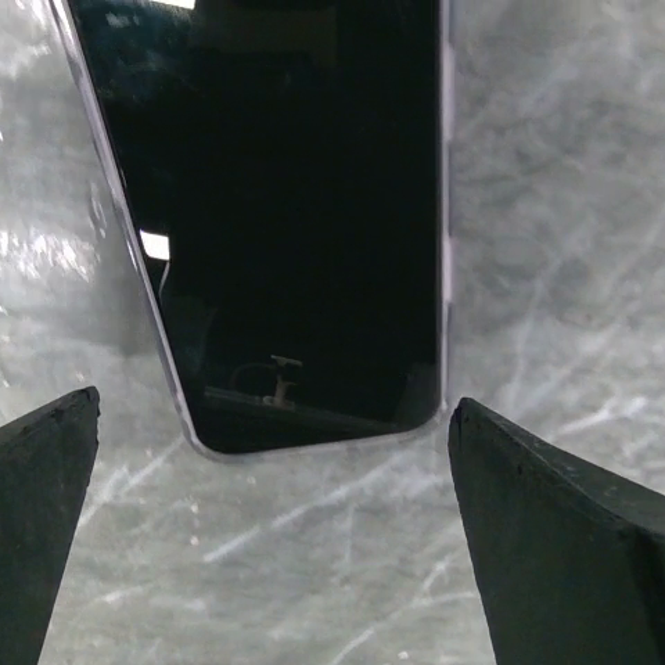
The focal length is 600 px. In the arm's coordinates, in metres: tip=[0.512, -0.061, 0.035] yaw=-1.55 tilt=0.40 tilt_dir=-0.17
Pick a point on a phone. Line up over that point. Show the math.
Phone: at (268, 103)
Going straight down, the gripper lands at: (271, 375)
Error right in the picture ≈ 0.000 m
Error up in the picture ≈ 0.069 m
Picture right, in the arm's axes = (cos(yaw), sin(yaw)) = (cos(-1.55), sin(-1.55)) = (0.021, -1.000)
Picture up, in the arm's axes = (-sin(yaw), cos(yaw)) = (1.000, 0.021)
Move = error right × picture right + error up × picture up = 0.000 × (0.021, -1.000) + 0.069 × (1.000, 0.021) = (0.069, 0.001) m
Target = tip + move = (0.512, -0.061) + (0.069, 0.001) = (0.581, -0.060) m
Distance to move = √(0.069² + 0.001²) = 0.069 m
Lined up before the move (within 0.02 m)? 0.069 ≥ 0.02, so no
